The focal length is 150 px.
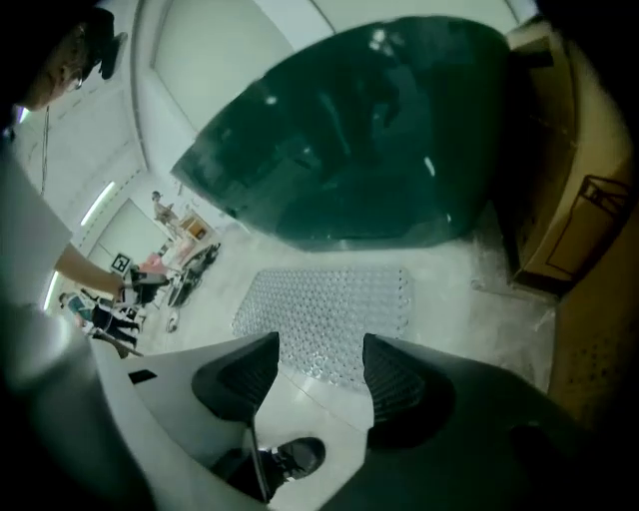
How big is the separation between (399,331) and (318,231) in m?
0.363

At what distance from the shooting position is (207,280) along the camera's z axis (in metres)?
1.075

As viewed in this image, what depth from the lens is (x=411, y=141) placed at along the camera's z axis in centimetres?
18.1

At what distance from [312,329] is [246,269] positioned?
0.616m

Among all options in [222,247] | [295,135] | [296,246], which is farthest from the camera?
[222,247]

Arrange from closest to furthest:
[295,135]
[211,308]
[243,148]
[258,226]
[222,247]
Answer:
[295,135] → [243,148] → [258,226] → [211,308] → [222,247]

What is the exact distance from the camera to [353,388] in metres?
0.266

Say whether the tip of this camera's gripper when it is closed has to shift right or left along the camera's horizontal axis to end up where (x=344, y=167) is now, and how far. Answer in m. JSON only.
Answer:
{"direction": "right", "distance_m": 0.057}

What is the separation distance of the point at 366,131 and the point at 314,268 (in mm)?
468

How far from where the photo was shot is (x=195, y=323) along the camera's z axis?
0.757 m

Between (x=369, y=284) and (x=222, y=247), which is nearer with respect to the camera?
(x=369, y=284)

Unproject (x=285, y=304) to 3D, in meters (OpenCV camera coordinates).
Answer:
(-0.121, 0.175, 0.523)

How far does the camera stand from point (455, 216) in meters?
0.280

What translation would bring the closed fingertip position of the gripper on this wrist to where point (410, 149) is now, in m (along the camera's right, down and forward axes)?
(0.158, -0.229, 0.086)

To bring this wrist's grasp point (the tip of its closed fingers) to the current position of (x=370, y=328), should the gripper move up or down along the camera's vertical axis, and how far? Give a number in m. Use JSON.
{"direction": "down", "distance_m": 0.127}

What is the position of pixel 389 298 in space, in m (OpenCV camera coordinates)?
(0.188, 0.112, 0.368)

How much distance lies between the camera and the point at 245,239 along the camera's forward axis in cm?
122.0

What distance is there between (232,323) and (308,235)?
1.718 ft

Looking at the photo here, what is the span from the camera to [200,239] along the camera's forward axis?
281.3cm

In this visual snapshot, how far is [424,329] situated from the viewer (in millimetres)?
280

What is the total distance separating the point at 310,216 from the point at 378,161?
0.235 m

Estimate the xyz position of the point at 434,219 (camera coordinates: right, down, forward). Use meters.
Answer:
(0.280, -0.090, 0.305)

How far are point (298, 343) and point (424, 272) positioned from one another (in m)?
0.411

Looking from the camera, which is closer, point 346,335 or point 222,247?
point 346,335

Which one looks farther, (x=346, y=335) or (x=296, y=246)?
(x=296, y=246)

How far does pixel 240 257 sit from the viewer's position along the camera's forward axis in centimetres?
101.2

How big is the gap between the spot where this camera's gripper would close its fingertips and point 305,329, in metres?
0.359
